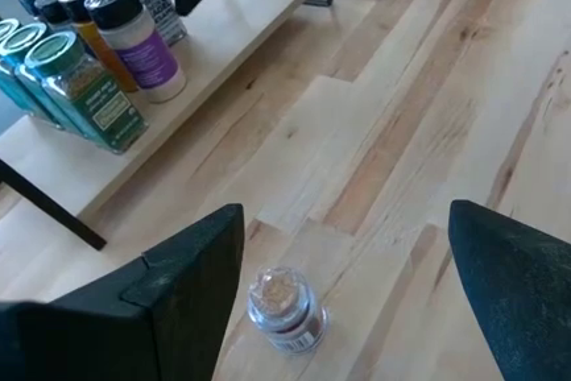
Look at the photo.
Measured across, the spice jar at pixel column 286, row 311 comes to 1.5 inches.
The depth of the spice jar at pixel column 286, row 311 is 9.8 inches.
